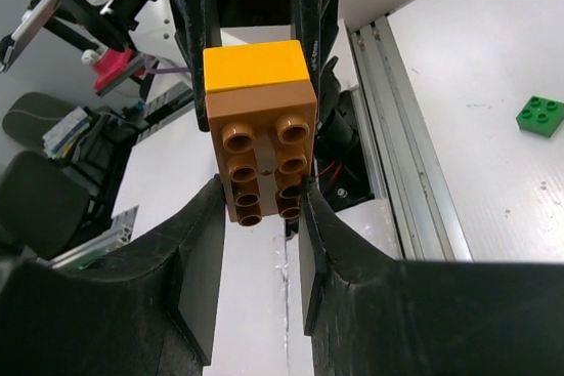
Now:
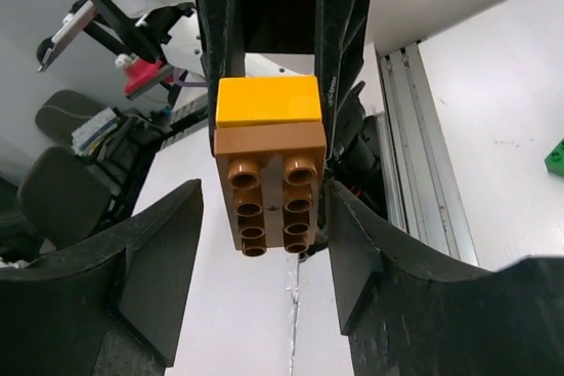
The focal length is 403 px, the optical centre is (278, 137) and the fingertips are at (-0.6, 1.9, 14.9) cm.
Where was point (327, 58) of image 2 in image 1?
[307, 23]
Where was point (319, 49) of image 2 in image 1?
[299, 14]
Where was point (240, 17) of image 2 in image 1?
out of view
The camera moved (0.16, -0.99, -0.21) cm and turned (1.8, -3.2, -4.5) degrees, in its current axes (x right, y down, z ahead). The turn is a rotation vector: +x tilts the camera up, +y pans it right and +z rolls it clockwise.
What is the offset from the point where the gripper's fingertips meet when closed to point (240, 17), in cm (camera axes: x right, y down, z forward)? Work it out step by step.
In image 1: out of view, so can't triangulate
Depth ≈ 16.7 cm
Right of the camera = (x - centre x) * depth / focal length = (240 - 278) * 16.7 / 403 = -1.6 cm
Down from the camera = (y - centre y) * depth / focal length = (17 - 137) * 16.7 / 403 = -5.0 cm
From the fingertips = (right, down, depth) - fingertips = (-1.6, -5.0, 16.7) - (-0.6, 1.9, 14.9) = (-1.0, -6.9, 1.8) cm
Between the fingers? no
